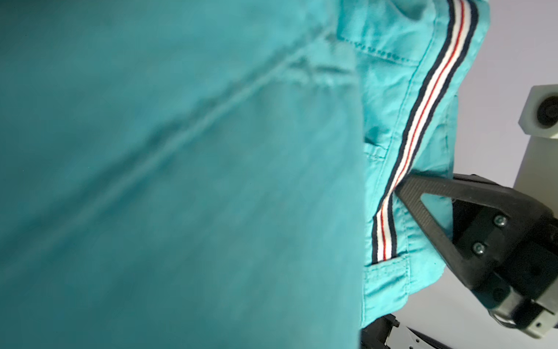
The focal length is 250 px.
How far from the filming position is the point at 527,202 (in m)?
0.124

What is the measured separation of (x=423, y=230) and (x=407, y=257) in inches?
0.74

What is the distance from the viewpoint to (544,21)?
422 mm

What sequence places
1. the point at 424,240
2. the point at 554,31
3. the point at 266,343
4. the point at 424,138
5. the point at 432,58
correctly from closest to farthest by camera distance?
1. the point at 266,343
2. the point at 432,58
3. the point at 424,138
4. the point at 424,240
5. the point at 554,31

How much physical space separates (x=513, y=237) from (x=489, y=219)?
0.046 feet

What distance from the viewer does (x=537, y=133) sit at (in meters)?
0.134

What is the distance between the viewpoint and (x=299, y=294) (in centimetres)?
8.5

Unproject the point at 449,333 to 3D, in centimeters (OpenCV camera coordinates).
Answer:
(46.9, 40.8, 63.8)

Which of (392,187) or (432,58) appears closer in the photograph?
(432,58)

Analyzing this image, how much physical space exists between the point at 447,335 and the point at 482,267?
71.6 cm

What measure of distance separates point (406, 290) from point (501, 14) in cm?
61.2

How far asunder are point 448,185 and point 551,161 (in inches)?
2.42

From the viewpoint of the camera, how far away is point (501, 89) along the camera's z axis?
47.9 cm

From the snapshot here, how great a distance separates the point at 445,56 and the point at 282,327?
4.78 inches

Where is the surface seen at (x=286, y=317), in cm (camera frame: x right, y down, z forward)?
(0.3, 4.3, 7.9)

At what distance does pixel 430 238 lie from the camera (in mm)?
146

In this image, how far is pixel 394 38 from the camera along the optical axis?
3.11 inches

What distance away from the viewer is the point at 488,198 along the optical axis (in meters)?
0.132

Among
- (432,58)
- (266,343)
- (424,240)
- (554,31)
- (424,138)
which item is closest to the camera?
(266,343)

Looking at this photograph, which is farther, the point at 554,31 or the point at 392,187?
the point at 554,31

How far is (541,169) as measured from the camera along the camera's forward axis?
13.6cm

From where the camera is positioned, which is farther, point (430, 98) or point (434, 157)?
point (434, 157)

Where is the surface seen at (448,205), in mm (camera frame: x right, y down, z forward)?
(107, 18, 147)
